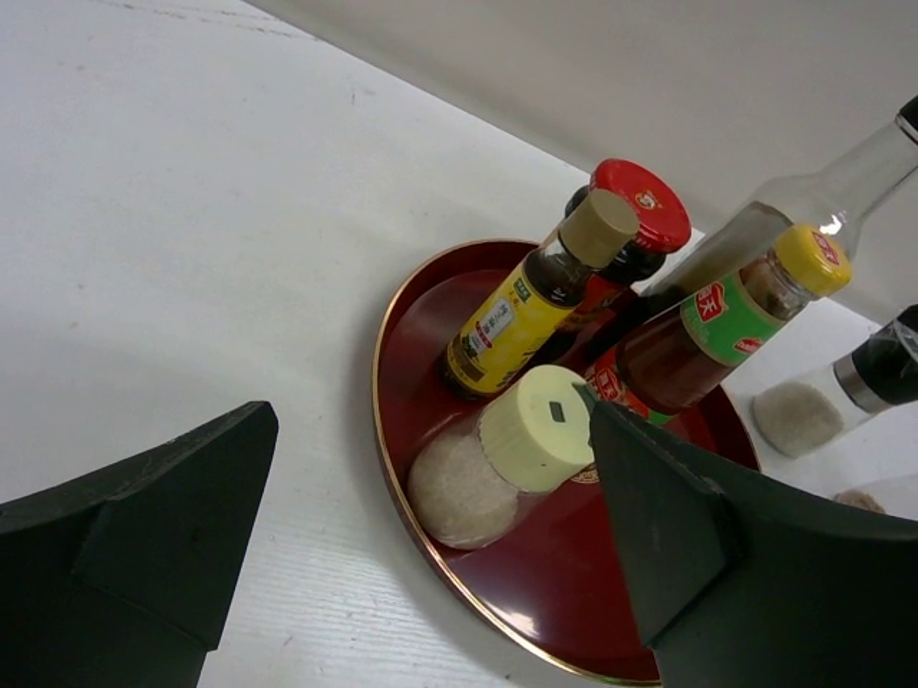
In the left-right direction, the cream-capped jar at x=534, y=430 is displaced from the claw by 3.9 cm right.
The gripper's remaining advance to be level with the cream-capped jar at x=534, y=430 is 3.5 cm.
